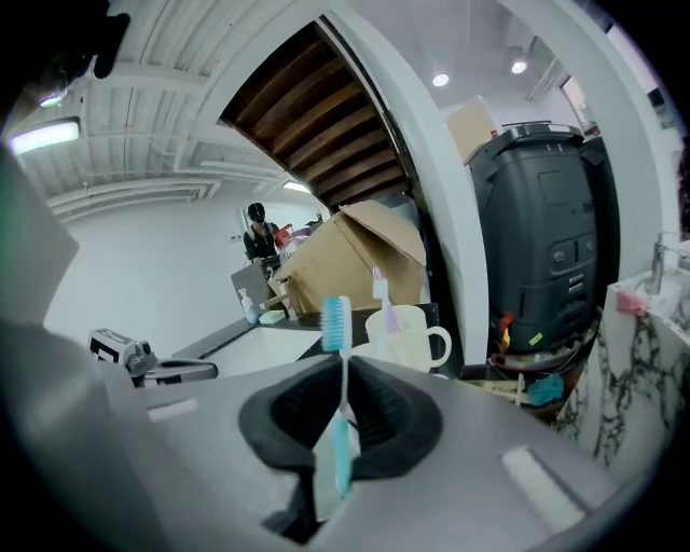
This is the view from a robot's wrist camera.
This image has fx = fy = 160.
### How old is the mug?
Can't tell from the photo.

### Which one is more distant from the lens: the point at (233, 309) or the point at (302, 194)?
The point at (302, 194).

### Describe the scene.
A wide fisheye view from a gripper shows a blue and white toothbrush at the gripper's jaws, with a cream mug holding another toothbrush just beyond. Behind them are a large cardboard box, the underside of wooden stairs and a big dark wheeled bin. A person in dark clothing is in the background of the white-walled room, and a marble-patterned surface is on the right.

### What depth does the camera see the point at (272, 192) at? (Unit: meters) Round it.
About 2.9 m.

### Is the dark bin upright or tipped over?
Upright.

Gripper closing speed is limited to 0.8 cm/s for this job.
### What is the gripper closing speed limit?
The gripper closing speed limit is 0.8 cm/s.

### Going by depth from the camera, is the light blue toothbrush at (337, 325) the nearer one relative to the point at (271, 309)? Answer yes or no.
Yes.

